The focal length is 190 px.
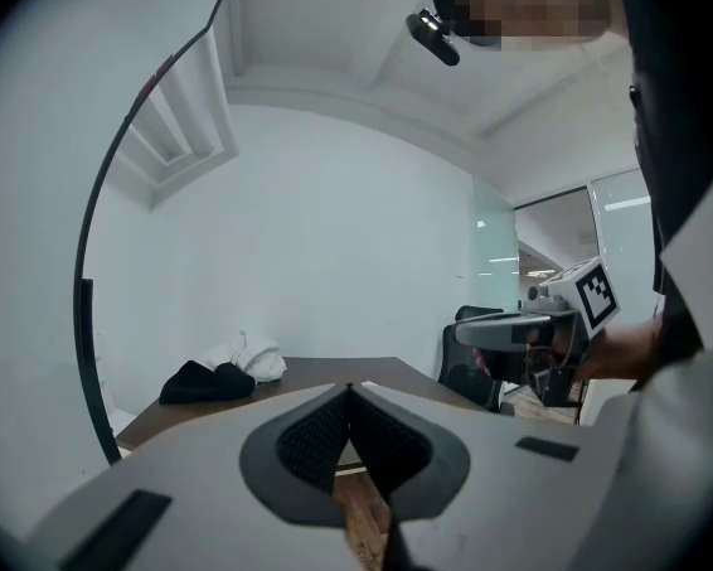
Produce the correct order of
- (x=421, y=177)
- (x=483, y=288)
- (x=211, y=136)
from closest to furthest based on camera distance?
(x=211, y=136), (x=421, y=177), (x=483, y=288)

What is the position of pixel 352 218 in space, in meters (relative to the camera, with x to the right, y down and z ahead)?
(-0.026, -0.444, 1.226)

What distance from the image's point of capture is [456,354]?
4.164 feet

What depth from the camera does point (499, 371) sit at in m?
0.198

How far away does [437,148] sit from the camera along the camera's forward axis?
1565mm

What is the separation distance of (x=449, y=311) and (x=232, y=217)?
5.622 ft

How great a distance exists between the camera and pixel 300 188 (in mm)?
1112

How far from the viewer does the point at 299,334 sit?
1.083 metres

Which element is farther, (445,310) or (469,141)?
(469,141)

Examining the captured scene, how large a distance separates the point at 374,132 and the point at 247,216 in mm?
1205

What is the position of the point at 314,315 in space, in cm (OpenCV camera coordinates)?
(-25.5, 18.4, 112.0)

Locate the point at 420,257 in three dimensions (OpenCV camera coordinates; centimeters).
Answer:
(48.2, -21.1, 140.8)

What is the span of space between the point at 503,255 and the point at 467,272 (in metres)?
0.707

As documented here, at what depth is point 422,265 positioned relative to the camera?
1.413 metres

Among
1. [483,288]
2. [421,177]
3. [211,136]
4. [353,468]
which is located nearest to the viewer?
[353,468]

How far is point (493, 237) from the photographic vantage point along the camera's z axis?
1.788 meters

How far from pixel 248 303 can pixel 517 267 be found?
108.71 inches

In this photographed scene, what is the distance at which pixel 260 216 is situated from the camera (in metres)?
1.024

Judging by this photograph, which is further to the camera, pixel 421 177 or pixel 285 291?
pixel 421 177

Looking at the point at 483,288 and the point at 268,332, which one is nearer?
the point at 268,332

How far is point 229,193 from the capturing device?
960 mm

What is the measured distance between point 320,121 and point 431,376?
218.0 cm

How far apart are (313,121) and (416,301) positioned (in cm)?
156.2
